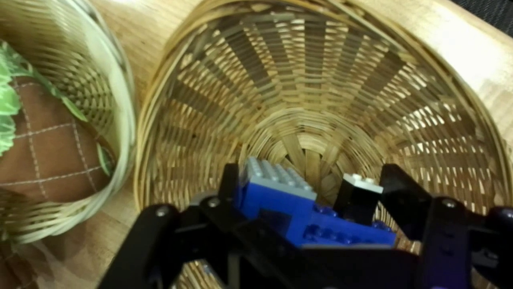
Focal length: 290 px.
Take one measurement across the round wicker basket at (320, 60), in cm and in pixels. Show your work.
True size ≈ 14.4 cm
Opposite edges: (144, 103), (483, 107)
Apparent size = sqrt((483 - 144)^2 + (107 - 103)^2) = 339 px
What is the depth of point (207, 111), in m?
0.17
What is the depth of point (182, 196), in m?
0.18
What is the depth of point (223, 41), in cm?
13.2
